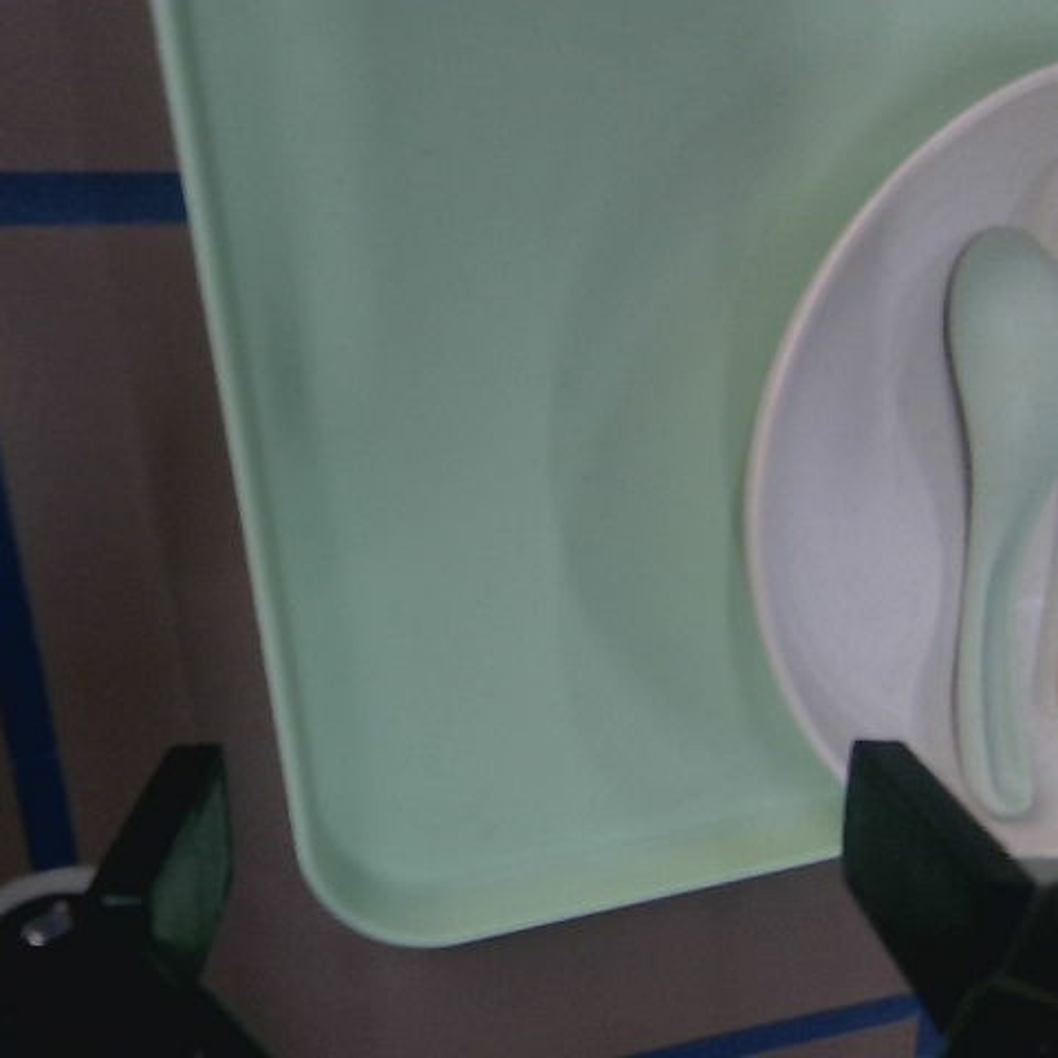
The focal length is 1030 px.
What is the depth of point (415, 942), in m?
0.239
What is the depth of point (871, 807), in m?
0.135
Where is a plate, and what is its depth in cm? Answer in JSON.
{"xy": [854, 486], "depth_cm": 24.7}
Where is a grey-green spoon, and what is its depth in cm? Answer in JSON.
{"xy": [1017, 340], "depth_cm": 23.6}
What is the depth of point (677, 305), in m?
0.227
